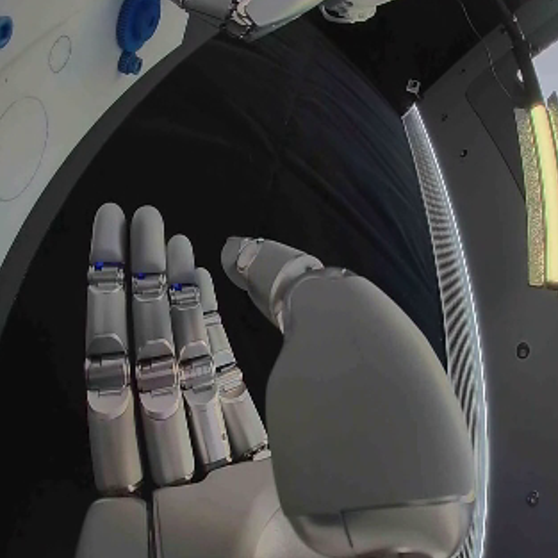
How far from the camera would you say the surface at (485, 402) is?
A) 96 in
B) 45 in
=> B
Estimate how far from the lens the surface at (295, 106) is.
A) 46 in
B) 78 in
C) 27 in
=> A
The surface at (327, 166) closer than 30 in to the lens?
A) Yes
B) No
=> B
